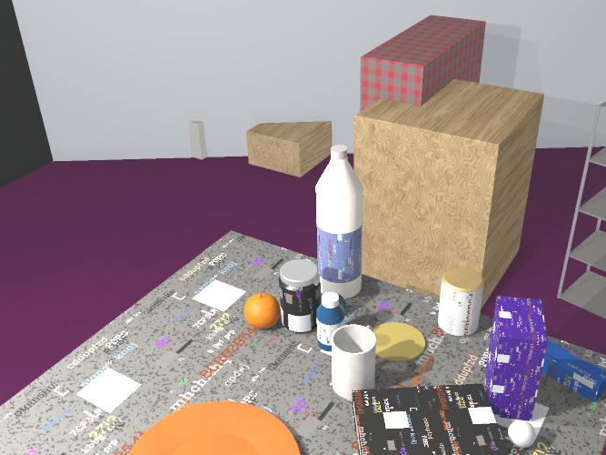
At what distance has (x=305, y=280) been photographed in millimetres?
1192

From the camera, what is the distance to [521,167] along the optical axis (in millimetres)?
2695

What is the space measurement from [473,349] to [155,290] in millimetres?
645

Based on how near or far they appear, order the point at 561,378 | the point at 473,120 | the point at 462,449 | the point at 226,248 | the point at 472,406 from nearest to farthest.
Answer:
the point at 462,449
the point at 472,406
the point at 561,378
the point at 226,248
the point at 473,120

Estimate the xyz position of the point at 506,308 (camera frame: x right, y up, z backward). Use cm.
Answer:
(31.5, -12.4, -103.9)

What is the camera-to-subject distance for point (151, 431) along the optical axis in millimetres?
1048

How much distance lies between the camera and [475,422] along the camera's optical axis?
1020 mm

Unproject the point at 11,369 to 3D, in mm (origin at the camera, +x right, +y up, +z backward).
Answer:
(-1116, -541, -2541)

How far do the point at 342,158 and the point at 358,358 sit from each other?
1.192 feet

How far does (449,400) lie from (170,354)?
0.502 meters

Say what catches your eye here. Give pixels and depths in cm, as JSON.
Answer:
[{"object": "coaster", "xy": [398, 342], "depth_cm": 122.1}, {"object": "box", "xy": [515, 357], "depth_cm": 100.0}, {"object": "mug", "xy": [352, 365], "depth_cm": 107.2}, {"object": "ball", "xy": [521, 433], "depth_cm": 99.9}]

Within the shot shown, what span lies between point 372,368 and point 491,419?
19.8cm

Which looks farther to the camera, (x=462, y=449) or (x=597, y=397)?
(x=597, y=397)

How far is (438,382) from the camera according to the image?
113.9 centimetres

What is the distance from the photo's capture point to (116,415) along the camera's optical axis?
43.29 inches

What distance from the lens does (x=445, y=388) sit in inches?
42.61

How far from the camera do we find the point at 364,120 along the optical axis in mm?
2552

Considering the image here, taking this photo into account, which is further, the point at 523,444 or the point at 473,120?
the point at 473,120
